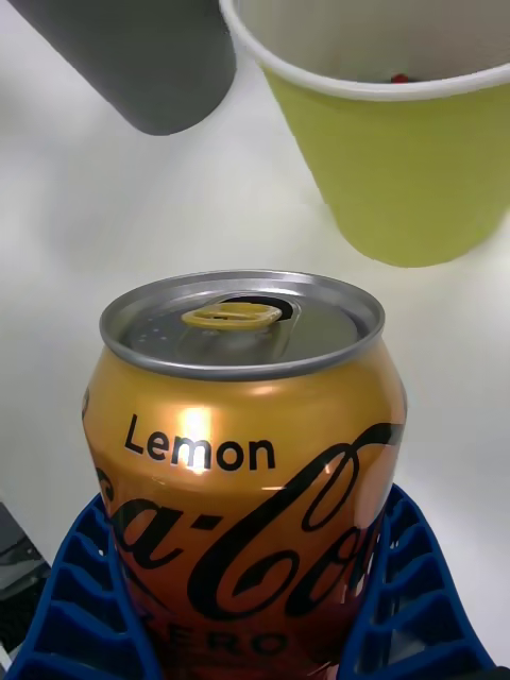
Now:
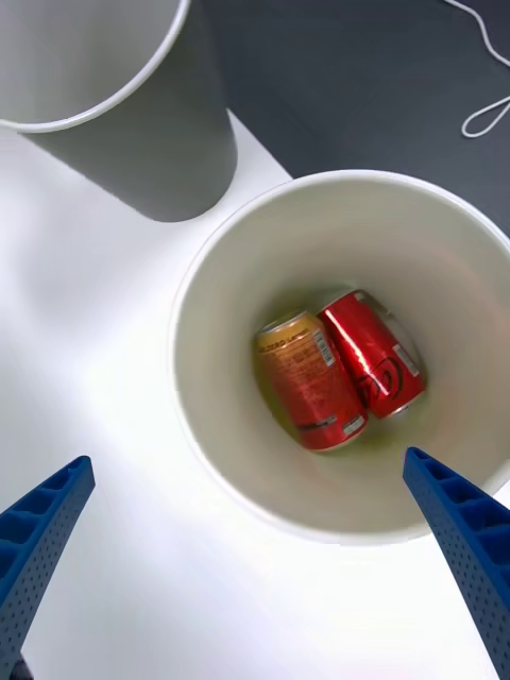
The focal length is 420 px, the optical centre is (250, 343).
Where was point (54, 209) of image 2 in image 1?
[70, 165]
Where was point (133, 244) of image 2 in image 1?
[155, 162]
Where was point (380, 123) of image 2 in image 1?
out of view
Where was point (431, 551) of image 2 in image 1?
out of view
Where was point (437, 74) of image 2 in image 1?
out of view
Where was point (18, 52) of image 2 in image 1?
out of view
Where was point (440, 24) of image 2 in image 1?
out of view
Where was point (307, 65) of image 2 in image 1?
out of view
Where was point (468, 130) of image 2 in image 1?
out of view
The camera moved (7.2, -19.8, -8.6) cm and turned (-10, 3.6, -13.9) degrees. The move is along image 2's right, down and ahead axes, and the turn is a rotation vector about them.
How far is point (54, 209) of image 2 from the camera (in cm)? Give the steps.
Match in image 1: (70, 165)
Lens distortion: small
Without the rotation = (70, 165) rotated by (10, -3.6, 13.9) degrees = (81, 16)
Parallax in y = 16 - 209 = -193 px
Pixels from centre = 16 - 343 = -327 px
Depth = (focal length × move down - pixels from centre × move ahead) / parallax = (420 × (-19.8) - (-327) × (-8.6)) / (-193) = (-8316 - 2812.2) / (-193) = -11128.2 / (-193) = 57.7 cm
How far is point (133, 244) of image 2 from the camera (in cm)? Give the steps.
Match in image 1: (155, 162)
Lens distortion: small
Without the rotation = (155, 162) rotated by (10, -3.6, 13.9) degrees = (177, 40)
Parallax in y = 40 - 244 = -204 px
Pixels from centre = 40 - 343 = -303 px
Depth = (focal length × move down - pixels from centre × move ahead) / parallax = (420 × (-19.8) - (-303) × (-8.6)) / (-204) = (-8316 - 2605.8) / (-204) = -10921.8 / (-204) = 53.5 cm
